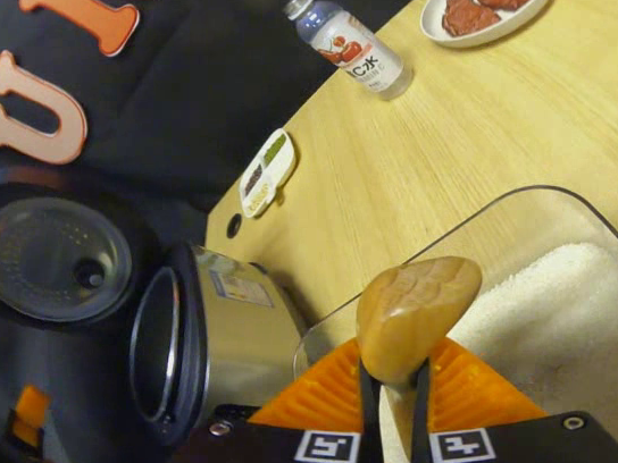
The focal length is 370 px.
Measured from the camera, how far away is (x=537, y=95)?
0.930ft

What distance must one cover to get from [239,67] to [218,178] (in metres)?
0.383

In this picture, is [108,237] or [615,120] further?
[108,237]

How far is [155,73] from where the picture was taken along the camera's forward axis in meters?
0.671

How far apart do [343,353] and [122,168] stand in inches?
38.37

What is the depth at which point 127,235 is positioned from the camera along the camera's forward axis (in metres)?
0.399

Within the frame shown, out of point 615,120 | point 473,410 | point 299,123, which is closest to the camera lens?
point 473,410

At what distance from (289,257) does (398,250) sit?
0.222 metres

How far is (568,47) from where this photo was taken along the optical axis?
25.9 centimetres

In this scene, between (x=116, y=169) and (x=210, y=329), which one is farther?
(x=116, y=169)

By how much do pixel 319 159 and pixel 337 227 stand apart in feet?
0.554

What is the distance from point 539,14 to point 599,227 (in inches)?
12.77

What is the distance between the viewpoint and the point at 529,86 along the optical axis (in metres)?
0.294

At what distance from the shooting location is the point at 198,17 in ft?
1.887

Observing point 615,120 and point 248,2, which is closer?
point 615,120

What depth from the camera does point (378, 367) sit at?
11.2 centimetres

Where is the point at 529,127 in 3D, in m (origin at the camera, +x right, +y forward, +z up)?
(0.206, 0.283, 0.108)

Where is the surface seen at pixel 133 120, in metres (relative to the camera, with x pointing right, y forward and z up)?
(-0.439, 0.773, 0.273)

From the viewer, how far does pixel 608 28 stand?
218 millimetres

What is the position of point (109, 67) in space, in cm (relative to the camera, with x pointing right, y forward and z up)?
(-46.0, 63.2, 36.3)

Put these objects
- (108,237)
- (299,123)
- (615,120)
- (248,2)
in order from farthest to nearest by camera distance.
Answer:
(299,123) > (248,2) > (108,237) > (615,120)

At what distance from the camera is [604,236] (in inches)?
7.61

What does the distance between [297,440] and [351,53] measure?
0.472 meters
